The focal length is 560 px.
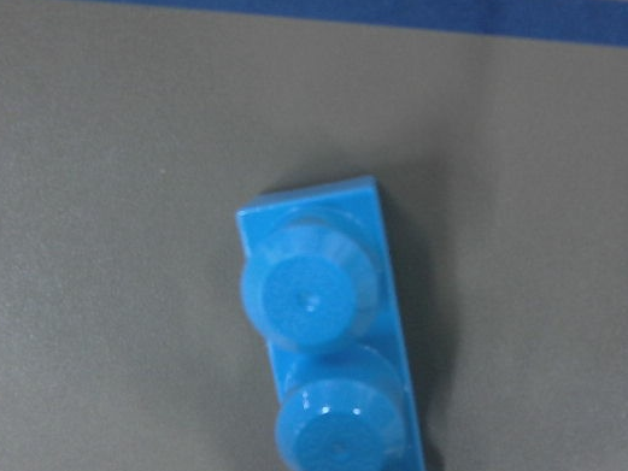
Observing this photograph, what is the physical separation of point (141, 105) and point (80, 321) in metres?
0.05

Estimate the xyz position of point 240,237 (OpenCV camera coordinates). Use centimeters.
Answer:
(-1.6, 0.1, 12.3)

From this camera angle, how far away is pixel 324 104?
0.12 meters

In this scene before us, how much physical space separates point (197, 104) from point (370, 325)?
0.06m

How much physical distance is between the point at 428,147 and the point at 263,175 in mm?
35

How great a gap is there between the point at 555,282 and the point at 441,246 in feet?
0.09

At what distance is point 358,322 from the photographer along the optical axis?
8.7cm

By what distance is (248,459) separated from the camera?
134 millimetres

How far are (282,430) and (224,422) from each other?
0.146ft

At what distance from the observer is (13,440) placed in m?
0.15

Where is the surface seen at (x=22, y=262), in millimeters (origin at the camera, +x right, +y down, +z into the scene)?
(-70, 6, 137)

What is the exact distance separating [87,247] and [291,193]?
55 mm

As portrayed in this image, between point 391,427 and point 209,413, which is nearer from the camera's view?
point 391,427

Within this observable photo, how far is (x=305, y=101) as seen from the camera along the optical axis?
4.58 inches

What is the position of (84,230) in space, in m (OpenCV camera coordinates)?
(-0.053, -0.001, 0.132)

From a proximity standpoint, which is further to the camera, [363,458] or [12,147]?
[12,147]

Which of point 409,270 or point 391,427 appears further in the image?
point 409,270

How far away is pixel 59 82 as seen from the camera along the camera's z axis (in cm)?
12.7

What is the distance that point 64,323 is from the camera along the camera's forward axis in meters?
0.14

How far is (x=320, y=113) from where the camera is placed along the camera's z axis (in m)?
0.12

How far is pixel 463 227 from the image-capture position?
0.385 ft
